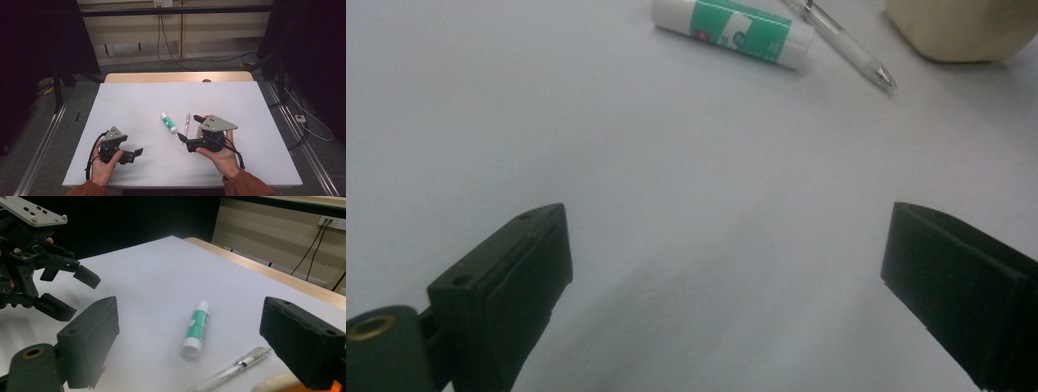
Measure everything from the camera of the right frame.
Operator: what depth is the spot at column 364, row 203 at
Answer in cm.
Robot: 14
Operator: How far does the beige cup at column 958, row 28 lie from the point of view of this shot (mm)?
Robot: 222
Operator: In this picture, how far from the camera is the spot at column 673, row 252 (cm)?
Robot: 14
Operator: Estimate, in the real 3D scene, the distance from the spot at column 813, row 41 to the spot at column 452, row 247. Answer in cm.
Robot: 24
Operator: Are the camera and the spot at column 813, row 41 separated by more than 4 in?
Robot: Yes
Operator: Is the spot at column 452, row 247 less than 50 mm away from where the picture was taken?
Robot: No
